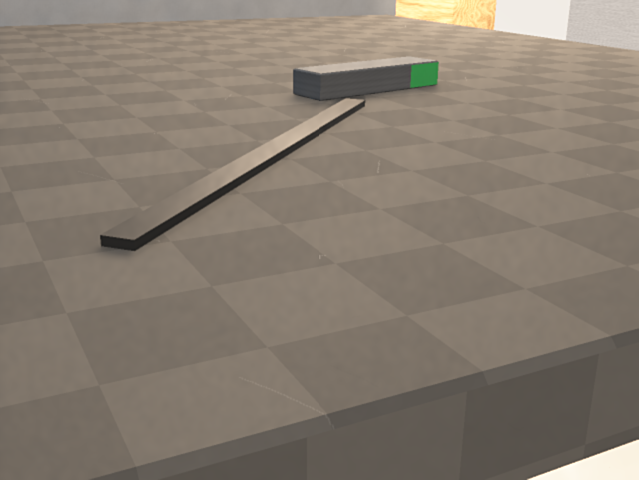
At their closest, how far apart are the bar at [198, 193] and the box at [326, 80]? Approx. 1.5 cm
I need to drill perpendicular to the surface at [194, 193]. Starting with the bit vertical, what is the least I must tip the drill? Approx. 0 degrees
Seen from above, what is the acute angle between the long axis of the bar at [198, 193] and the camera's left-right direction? Approx. 71 degrees
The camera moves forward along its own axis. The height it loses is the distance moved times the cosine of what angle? Approx. 70 degrees
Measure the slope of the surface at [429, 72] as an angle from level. Approx. 90 degrees
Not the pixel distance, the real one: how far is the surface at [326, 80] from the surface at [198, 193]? Approx. 18.3 cm
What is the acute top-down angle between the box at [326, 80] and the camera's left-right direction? Approx. 39 degrees
